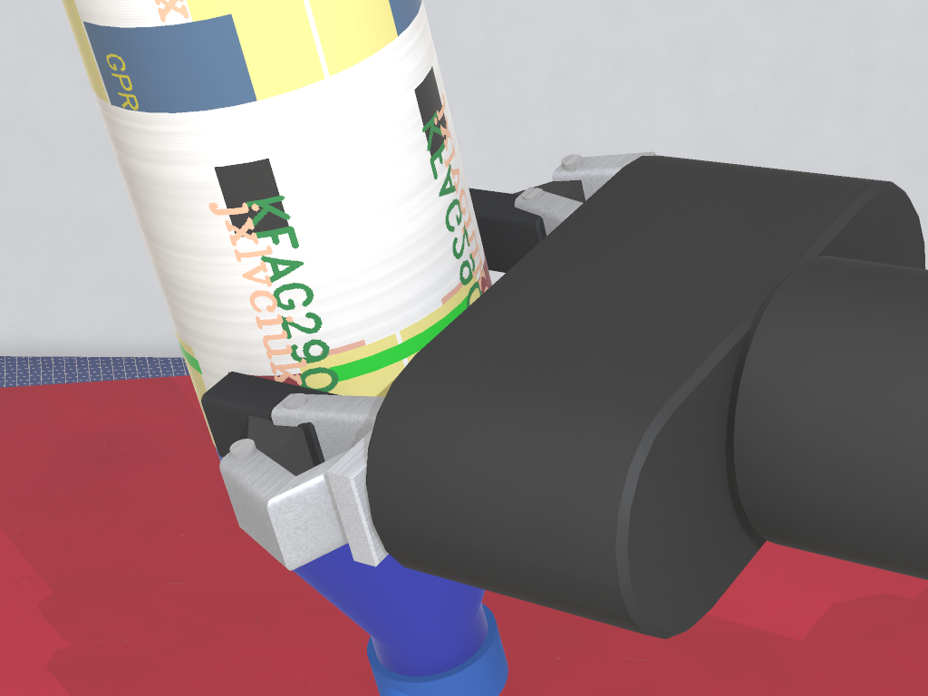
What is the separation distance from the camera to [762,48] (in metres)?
3.16

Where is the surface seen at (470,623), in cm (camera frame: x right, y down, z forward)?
(0.1, 6.0, 43.9)

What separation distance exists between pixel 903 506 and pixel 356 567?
0.13 m

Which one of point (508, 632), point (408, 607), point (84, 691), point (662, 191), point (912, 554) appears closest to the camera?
point (912, 554)

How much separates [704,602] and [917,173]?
298.9 centimetres

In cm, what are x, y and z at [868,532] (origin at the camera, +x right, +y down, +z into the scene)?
(6.4, 2.9, 31.6)

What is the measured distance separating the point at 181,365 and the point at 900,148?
122.2 cm

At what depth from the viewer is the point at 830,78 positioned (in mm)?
3173

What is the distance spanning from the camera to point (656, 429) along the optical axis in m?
0.31

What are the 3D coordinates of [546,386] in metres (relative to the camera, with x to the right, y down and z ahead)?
(0.013, 0.006, 0.325)

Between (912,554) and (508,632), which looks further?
(508,632)

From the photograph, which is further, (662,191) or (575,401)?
(662,191)

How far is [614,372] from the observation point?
0.32 metres

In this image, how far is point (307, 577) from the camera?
0.41 metres

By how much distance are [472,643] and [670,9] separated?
2785 millimetres

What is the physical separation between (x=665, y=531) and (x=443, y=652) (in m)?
0.13

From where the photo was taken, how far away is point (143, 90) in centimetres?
35.1

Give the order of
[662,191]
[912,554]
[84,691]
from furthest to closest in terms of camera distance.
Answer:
[84,691] > [662,191] > [912,554]

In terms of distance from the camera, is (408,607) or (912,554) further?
(408,607)

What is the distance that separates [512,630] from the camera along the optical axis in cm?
70.6

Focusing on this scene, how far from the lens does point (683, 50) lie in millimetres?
3161

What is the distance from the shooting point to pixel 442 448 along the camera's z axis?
32.8 centimetres
